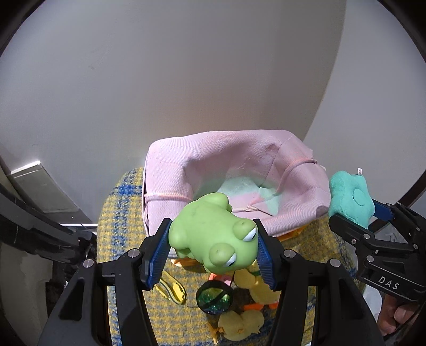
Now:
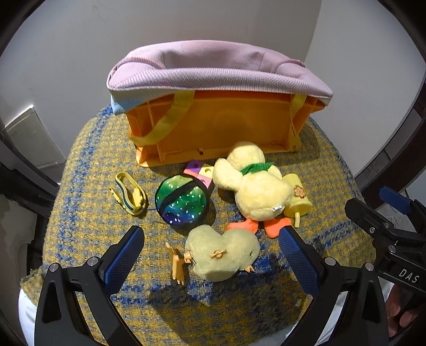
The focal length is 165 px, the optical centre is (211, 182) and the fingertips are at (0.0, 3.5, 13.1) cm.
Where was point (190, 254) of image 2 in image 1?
[222, 329]
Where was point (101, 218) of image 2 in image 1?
[150, 304]
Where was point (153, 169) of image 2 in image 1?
[185, 268]
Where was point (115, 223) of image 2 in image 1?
[163, 308]
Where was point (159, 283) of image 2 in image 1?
[200, 342]
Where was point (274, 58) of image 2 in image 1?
[290, 153]
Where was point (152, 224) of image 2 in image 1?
[191, 308]
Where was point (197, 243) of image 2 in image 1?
[226, 325]
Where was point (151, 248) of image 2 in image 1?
[193, 322]
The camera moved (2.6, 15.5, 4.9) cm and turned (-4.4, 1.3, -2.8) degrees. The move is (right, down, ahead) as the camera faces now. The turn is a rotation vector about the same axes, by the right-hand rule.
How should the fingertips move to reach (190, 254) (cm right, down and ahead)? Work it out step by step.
In image 1: (222, 329)
Lens distortion: too large to triangulate
Estimated depth ~ 15.7 cm
Right of the camera ~ -2.2 cm
Down from the camera ~ 7.4 cm
From the fingertips = (right, down, depth) - fingertips = (-2.2, 7.4, 15.7) - (0.0, 3.5, 13.1) = (-2.2, 3.9, 2.6) cm
Between the fingers? no
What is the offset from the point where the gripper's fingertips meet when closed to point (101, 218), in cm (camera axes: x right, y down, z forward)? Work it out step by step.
In image 1: (150, 304)
Lens distortion: too large to triangulate
Estimated depth ~ 20.0 cm
Right of the camera ~ -16.2 cm
Down from the camera ~ 5.4 cm
From the fingertips = (right, down, depth) - fingertips = (-16.2, 5.4, 20.0) - (0.0, 3.5, 13.1) = (-16.2, 1.9, 6.9) cm
Between the fingers? no
